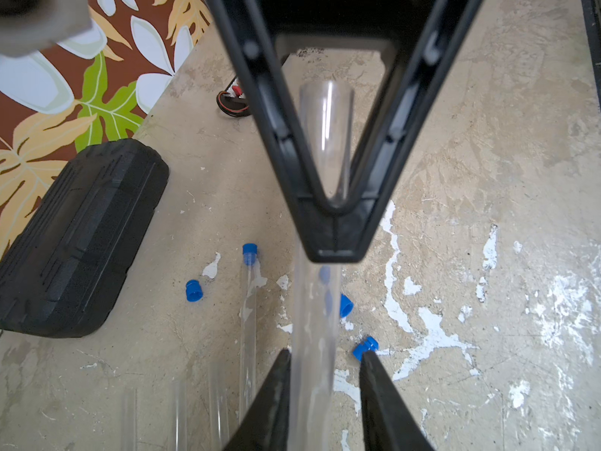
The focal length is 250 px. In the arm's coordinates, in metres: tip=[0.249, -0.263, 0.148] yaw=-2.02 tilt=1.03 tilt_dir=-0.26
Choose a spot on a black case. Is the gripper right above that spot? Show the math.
Black case: at (73, 241)
Going straight down, the gripper lands at: (327, 365)
Gap right in the image ≈ -0.326 m
Gap up in the image ≈ 0.126 m
Image right, in the arm's axes = (cos(yaw), sin(yaw)) = (cos(-2.02), sin(-2.02)) = (-0.434, -0.901)
Image up, in the arm's axes = (-sin(yaw), cos(yaw)) = (0.901, -0.434)
Move = gap right × image right + gap up × image up = -0.326 × (-0.434, -0.901) + 0.126 × (0.901, -0.434) = (0.255, 0.239) m
Target = tip + move = (0.249, -0.263) + (0.255, 0.239) = (0.504, -0.024) m
Length of the move = √(0.255² + 0.239²) = 0.349 m
Lined up (within 0.02 m)? 0.349 ≥ 0.02, so no
